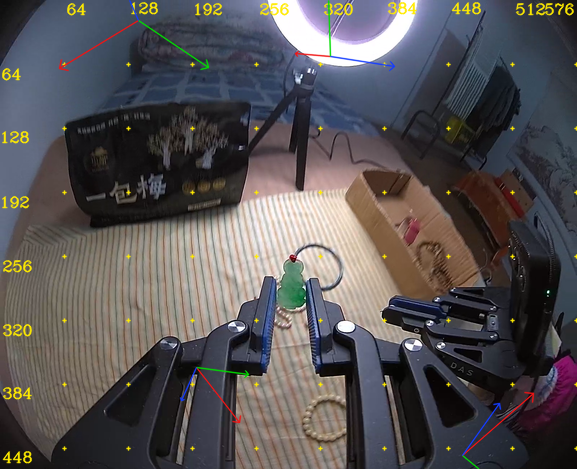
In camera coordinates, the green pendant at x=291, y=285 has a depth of 120mm.
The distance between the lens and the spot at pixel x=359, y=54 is 250mm.
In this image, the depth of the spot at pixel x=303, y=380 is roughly 192mm.
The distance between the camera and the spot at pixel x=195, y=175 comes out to 245mm.
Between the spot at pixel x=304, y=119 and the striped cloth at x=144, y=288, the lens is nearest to the striped cloth at x=144, y=288.
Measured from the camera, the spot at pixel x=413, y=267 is 260mm away.
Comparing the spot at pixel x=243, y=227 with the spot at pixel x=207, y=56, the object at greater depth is the spot at pixel x=207, y=56.
